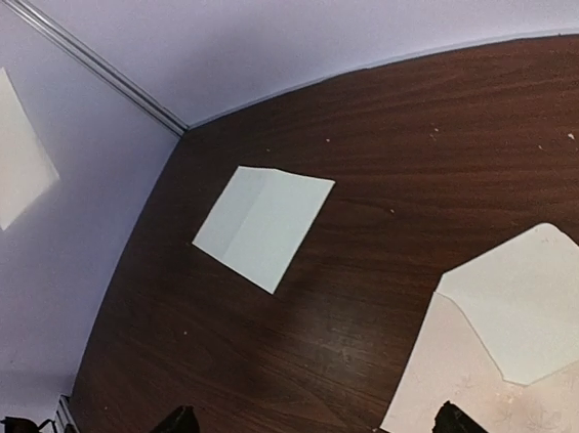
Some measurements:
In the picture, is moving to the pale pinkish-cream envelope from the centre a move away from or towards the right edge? Towards.
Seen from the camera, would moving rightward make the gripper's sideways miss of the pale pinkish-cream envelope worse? No.
